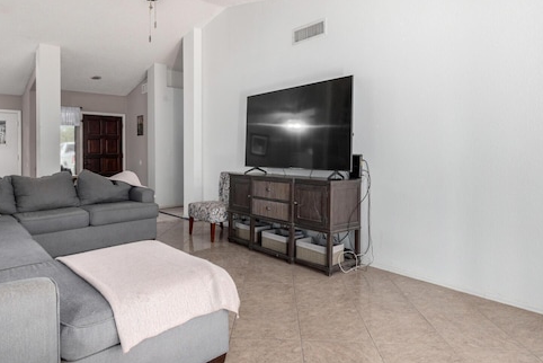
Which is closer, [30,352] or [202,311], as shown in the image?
[30,352]

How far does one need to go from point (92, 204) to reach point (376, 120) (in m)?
3.12

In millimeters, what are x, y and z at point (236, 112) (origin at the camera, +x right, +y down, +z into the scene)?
(-502, -969, 4919)

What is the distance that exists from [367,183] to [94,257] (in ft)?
8.12

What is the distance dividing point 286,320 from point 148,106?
5.49m

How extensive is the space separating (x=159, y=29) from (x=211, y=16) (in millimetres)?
827

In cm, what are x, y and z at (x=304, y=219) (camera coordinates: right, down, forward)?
(30, 35, 343)

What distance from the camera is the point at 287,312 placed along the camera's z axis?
8.17ft

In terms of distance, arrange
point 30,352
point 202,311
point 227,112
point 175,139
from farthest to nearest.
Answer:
point 175,139 → point 227,112 → point 202,311 → point 30,352

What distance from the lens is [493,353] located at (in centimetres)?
208

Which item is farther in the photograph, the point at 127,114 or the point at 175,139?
the point at 127,114

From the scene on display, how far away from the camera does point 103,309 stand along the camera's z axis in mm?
1392

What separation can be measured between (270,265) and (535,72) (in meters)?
2.57

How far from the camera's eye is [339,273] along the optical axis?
333cm

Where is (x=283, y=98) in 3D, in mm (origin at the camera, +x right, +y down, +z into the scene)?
(120, -901, 3857)

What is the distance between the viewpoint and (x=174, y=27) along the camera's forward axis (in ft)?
17.4

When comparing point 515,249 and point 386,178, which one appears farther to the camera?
point 386,178

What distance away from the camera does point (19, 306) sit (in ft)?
3.70

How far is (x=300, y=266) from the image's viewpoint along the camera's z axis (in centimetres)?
351

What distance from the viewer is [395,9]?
3205 millimetres

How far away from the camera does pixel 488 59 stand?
2721 mm

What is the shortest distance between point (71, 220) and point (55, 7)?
2.82 meters

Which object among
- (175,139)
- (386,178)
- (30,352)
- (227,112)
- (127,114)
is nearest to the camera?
(30,352)
